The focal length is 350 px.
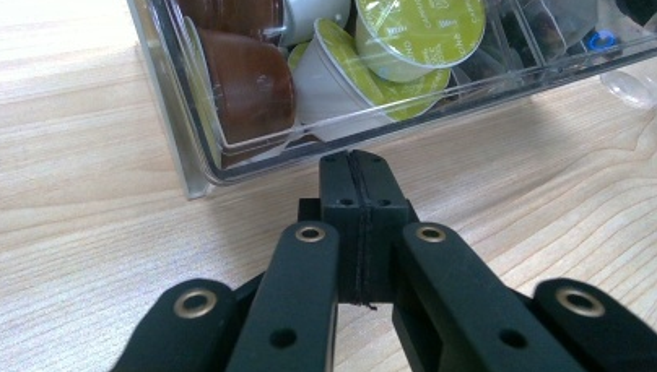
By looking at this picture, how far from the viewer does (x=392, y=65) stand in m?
0.13

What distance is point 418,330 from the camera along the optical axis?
7.4 centimetres

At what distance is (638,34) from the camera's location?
205 millimetres

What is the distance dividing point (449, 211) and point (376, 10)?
0.387 ft

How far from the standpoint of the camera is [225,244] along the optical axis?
167mm

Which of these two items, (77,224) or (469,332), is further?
(77,224)

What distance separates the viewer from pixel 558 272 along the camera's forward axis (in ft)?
0.63

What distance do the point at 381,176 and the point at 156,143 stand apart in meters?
0.14

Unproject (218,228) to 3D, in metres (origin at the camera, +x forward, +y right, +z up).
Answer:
(0.171, -0.053, -0.020)

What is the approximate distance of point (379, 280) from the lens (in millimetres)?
90

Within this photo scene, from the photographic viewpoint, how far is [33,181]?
16.6 cm

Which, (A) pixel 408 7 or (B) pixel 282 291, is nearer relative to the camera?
(B) pixel 282 291

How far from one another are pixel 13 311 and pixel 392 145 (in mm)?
198

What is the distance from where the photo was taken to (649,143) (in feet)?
0.88

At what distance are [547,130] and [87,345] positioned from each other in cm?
29.7

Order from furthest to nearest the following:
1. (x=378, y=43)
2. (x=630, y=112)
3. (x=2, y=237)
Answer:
(x=630, y=112) > (x=2, y=237) > (x=378, y=43)

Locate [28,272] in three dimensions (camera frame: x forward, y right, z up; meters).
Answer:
(0.145, -0.125, -0.036)

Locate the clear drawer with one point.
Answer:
(195, 164)
